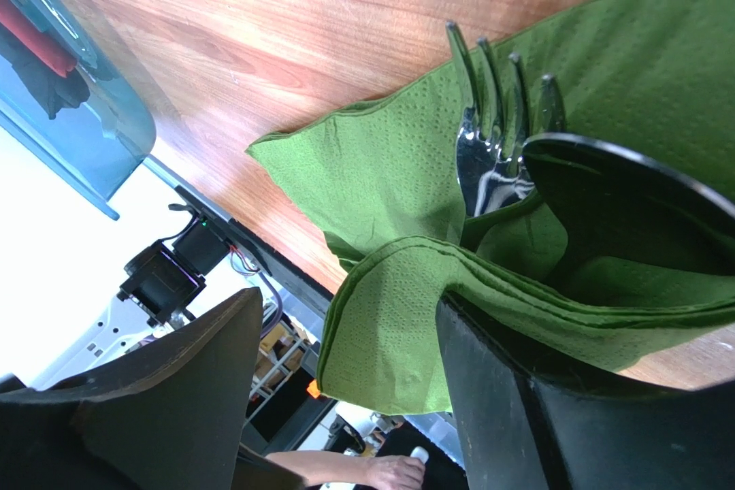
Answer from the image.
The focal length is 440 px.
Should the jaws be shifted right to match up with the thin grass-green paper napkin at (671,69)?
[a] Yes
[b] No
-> a
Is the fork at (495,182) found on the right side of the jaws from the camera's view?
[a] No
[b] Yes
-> b
